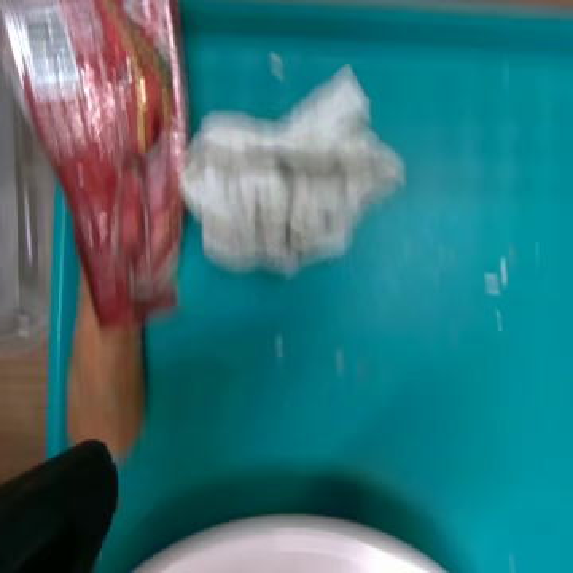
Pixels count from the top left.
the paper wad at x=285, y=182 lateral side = left
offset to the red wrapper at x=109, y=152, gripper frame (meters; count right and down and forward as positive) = (-0.092, -0.033, 0.124)
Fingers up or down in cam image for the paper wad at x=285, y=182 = up
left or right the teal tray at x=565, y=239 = right
